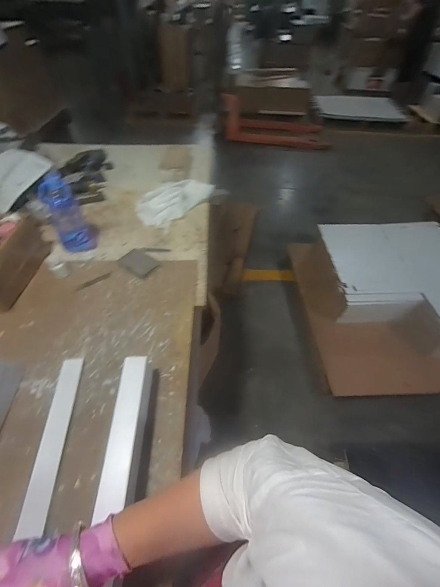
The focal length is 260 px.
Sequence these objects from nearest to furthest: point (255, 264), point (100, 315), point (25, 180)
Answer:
1. point (100, 315)
2. point (25, 180)
3. point (255, 264)

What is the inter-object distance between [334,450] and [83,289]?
1398 mm

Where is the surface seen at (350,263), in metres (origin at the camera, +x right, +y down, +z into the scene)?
(0.802, -0.187, 1.606)

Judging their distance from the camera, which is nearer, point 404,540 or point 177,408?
point 404,540

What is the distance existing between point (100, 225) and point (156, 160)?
0.60 m

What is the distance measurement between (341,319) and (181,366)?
125.5cm

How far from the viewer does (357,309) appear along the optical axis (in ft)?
4.76

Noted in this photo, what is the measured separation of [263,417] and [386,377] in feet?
2.33

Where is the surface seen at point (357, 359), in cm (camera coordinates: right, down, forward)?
(77.5, 36.9, 147.5)

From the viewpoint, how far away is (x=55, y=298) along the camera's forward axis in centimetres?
70.2

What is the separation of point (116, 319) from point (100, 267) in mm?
204

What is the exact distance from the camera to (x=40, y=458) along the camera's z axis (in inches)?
17.99

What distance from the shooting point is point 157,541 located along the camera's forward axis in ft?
0.90

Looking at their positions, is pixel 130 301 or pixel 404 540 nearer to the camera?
pixel 404 540

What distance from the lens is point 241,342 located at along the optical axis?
159.8cm

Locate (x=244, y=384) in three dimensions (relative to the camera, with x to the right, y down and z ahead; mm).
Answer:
(135, 498, 1428)

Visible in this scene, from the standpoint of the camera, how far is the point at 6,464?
46.5 cm

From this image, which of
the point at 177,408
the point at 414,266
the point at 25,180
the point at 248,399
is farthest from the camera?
the point at 414,266

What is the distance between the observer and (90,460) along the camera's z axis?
0.46m

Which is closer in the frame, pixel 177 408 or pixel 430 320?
pixel 177 408

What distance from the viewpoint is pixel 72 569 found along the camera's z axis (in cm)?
24.5

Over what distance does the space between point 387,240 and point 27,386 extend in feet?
6.44

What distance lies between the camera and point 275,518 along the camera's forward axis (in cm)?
19.5
